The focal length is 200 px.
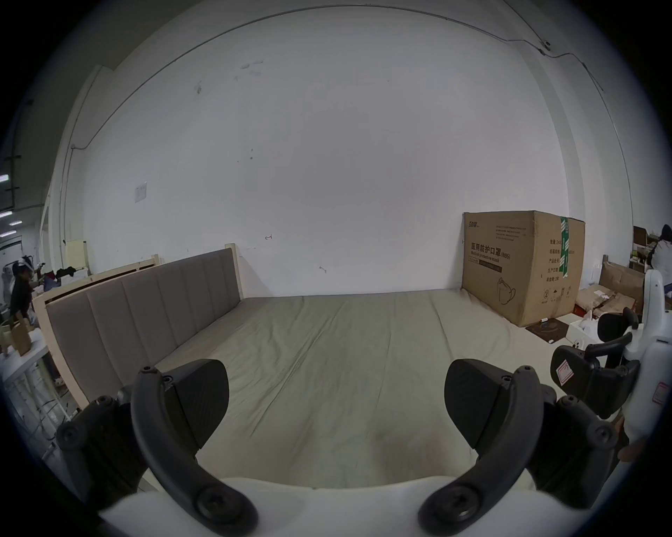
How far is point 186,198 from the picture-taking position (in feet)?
3.797

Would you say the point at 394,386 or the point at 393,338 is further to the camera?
the point at 393,338

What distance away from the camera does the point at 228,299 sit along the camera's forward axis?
107.1cm

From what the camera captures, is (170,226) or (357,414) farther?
(170,226)

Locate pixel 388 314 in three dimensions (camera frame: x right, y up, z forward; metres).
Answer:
(0.244, -0.210, 0.900)

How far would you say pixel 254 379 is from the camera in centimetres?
49.8

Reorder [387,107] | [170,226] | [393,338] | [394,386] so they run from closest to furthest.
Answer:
[394,386] → [393,338] → [387,107] → [170,226]

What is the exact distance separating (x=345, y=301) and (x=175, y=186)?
61.19 inches

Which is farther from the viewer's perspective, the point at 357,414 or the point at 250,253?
the point at 250,253

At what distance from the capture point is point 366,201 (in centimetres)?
110.5

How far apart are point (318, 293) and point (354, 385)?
2.635 ft

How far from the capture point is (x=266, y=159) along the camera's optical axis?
1081 mm

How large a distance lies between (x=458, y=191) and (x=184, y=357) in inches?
65.21

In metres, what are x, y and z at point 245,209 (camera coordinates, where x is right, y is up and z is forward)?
(-0.581, 0.387, 1.156)

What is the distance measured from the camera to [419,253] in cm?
115.1

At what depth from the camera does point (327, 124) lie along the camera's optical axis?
100.7cm

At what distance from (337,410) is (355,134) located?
4.279 ft

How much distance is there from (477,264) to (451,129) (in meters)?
0.886

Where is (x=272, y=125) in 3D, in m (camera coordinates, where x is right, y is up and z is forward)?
(-0.415, 0.933, 1.024)

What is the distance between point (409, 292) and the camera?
3.798 feet

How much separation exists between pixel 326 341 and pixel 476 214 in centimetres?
105.7

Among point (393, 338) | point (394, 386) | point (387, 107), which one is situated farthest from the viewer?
point (387, 107)

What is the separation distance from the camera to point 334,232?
1158mm
